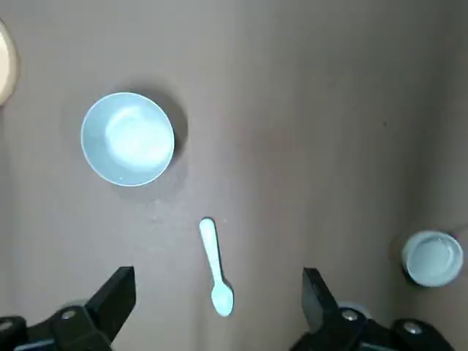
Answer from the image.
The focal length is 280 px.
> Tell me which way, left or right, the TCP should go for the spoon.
left
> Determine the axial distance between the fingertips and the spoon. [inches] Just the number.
10.4
